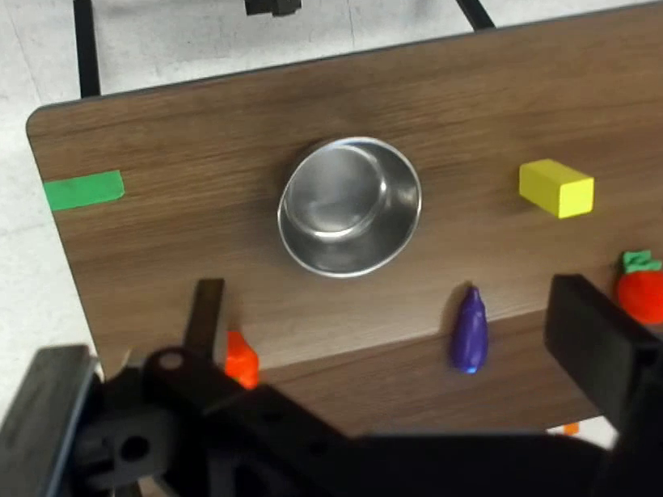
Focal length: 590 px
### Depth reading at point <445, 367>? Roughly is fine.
64 cm

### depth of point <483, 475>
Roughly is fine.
9 cm

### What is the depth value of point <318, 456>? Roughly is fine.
8 cm

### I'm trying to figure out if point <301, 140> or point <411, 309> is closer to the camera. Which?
Point <301, 140>

